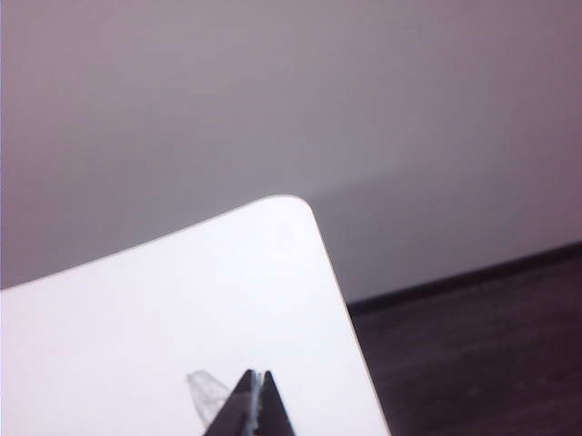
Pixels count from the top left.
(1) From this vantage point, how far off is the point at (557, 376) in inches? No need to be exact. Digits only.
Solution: 43
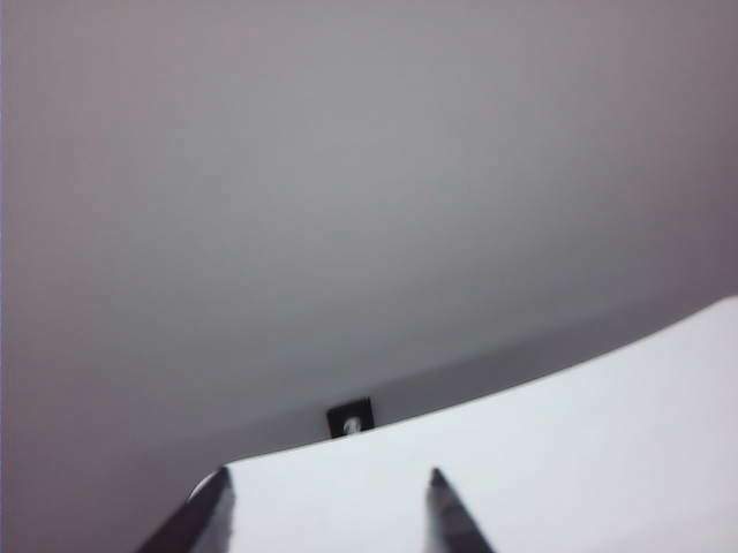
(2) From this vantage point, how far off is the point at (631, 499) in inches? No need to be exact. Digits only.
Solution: 18
